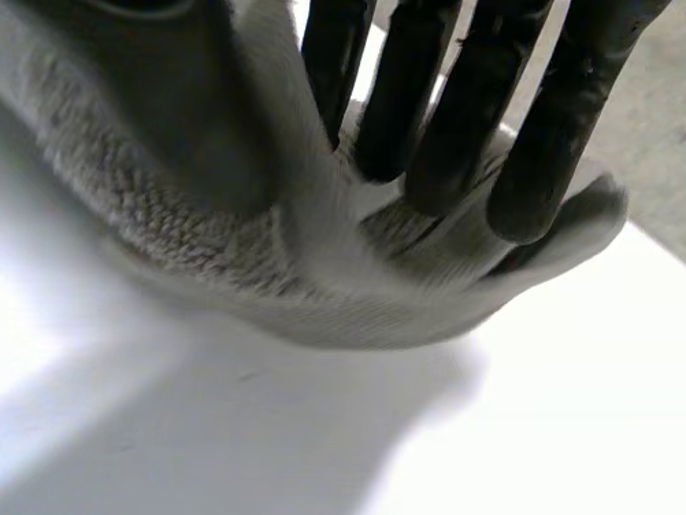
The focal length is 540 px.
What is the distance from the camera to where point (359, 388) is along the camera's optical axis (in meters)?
0.30

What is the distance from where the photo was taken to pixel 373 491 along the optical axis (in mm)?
272

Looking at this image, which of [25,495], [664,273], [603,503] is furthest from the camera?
[664,273]

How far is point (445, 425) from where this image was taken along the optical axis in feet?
1.03

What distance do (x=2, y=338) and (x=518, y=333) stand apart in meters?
0.32

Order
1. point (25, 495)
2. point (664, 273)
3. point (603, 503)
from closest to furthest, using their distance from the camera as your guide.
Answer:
point (25, 495), point (603, 503), point (664, 273)

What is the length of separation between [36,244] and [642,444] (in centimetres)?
40.3

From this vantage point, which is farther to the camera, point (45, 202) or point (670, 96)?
point (670, 96)

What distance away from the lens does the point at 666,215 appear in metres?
0.59

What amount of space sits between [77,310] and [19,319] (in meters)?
0.02

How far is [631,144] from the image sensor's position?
584 mm

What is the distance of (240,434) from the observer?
10.20 inches

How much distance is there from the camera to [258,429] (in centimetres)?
26.4

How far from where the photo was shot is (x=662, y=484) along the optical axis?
36.3cm

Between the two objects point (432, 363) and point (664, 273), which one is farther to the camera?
point (664, 273)

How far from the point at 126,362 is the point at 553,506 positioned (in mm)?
248

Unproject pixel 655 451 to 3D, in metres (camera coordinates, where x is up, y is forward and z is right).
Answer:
(-0.136, 0.378, 0.219)

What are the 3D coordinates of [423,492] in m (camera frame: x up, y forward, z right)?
(-0.121, 0.283, 0.042)

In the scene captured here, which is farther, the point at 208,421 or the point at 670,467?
the point at 670,467

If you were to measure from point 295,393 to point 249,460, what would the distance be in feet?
0.14

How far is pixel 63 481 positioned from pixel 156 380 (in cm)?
5.4

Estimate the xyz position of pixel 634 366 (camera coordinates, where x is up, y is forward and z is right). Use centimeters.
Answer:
(-8.6, 42.5, 23.1)

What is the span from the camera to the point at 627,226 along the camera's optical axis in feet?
1.91
